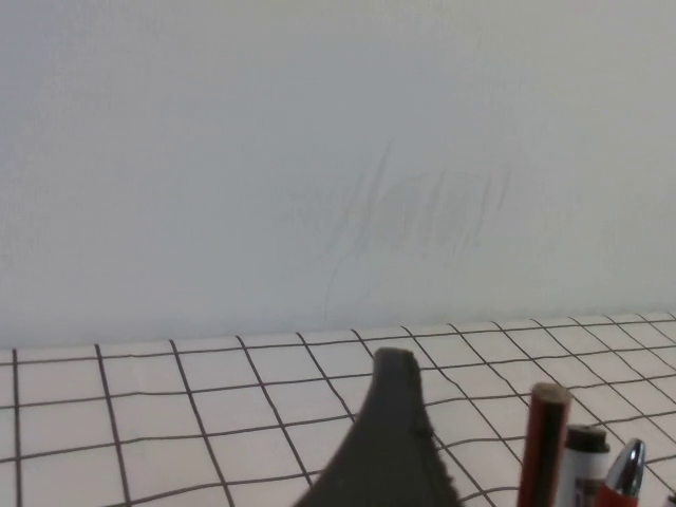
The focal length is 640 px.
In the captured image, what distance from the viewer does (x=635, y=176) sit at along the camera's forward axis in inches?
22.48

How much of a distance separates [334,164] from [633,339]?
373mm

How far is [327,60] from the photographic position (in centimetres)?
40.2

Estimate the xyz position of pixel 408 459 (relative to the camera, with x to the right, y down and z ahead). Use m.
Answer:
(0.009, 0.024, 0.078)

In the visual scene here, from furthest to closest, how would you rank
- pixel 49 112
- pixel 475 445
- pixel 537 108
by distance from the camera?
pixel 537 108, pixel 475 445, pixel 49 112

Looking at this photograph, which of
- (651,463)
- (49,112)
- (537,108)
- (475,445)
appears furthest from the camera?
(537,108)

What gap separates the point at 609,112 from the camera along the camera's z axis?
1.712 ft

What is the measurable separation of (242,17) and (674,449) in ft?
1.380

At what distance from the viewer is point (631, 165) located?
1.844ft

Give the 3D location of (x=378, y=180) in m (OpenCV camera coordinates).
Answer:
(0.034, -0.059, 0.460)

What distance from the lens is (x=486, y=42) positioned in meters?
0.443

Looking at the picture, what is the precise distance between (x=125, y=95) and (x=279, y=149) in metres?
0.100

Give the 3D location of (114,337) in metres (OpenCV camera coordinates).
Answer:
(-0.146, 0.051, 0.436)

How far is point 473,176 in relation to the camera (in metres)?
0.495

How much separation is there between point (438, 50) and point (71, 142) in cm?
24.0

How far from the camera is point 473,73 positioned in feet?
1.479

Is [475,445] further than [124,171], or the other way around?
[475,445]

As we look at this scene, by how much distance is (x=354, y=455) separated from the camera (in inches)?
3.10

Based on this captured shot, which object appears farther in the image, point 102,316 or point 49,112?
point 102,316

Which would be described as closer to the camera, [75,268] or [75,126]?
[75,126]

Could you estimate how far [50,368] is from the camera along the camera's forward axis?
39.6cm

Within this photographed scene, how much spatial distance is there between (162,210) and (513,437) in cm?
27.6

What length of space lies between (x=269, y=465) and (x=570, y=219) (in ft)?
1.162
